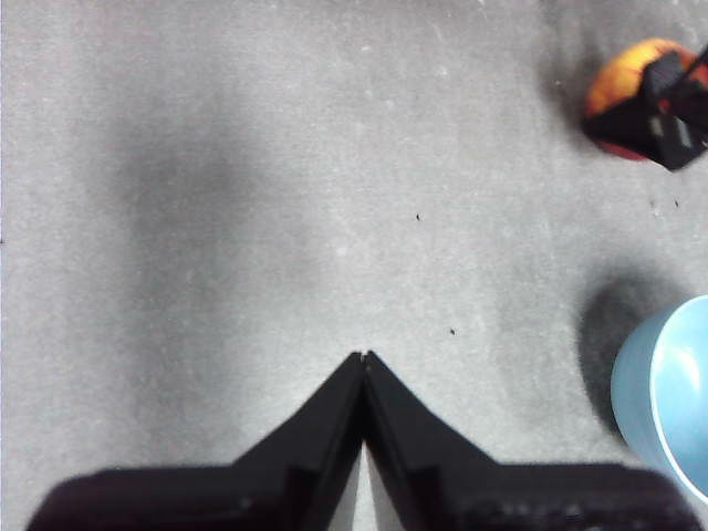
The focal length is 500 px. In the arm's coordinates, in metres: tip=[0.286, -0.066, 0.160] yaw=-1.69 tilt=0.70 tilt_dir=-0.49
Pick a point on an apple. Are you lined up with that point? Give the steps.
Apple: at (628, 84)
Where the gripper would land if lowered vertically: (280, 401)
Offset right in the picture ≈ 0.203 m
Offset up in the picture ≈ 0.194 m
Picture right, in the arm's axes = (cos(yaw), sin(yaw)) = (cos(-1.69), sin(-1.69)) = (-0.119, -0.993)
Picture up, in the arm's axes = (-sin(yaw), cos(yaw)) = (0.993, -0.119)
Move = offset right × picture right + offset up × picture up = 0.203 × (-0.119, -0.993) + 0.194 × (0.993, -0.119) = (0.168, -0.225) m
Target = tip + move = (0.286, -0.066) + (0.168, -0.225) = (0.454, -0.291) m
Distance to move = √(0.168² + (-0.225)²) = 0.281 m
Lined up (within 0.02 m)? 0.281 ≥ 0.02, so no
